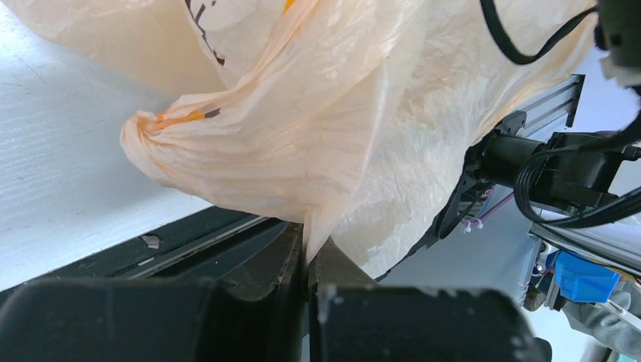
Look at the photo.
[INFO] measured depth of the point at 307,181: 0.129 m
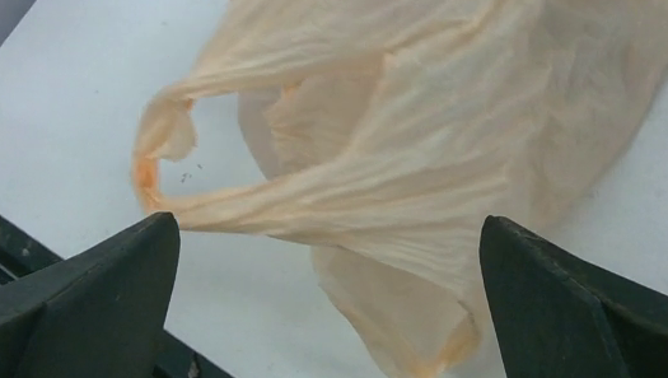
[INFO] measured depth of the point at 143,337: 0.125 m
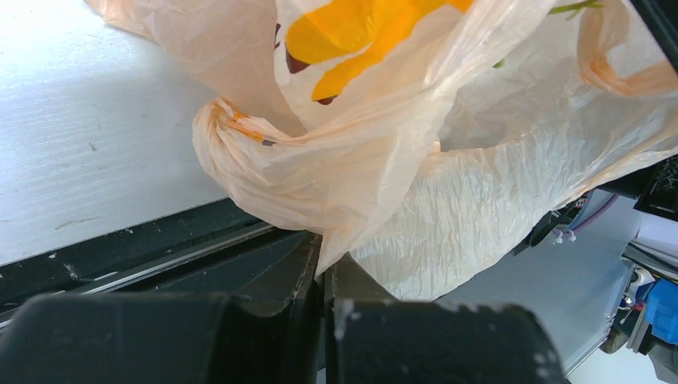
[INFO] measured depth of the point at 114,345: 0.030 m
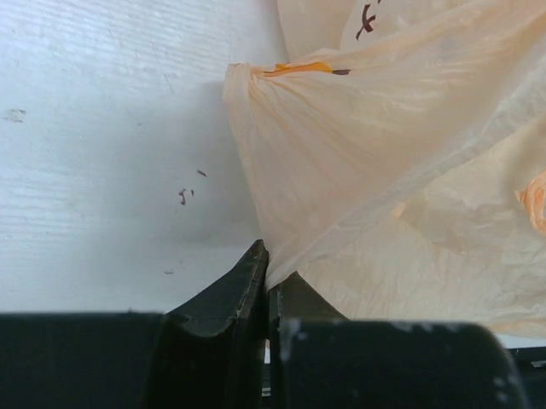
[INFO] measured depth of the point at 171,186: 0.196 m
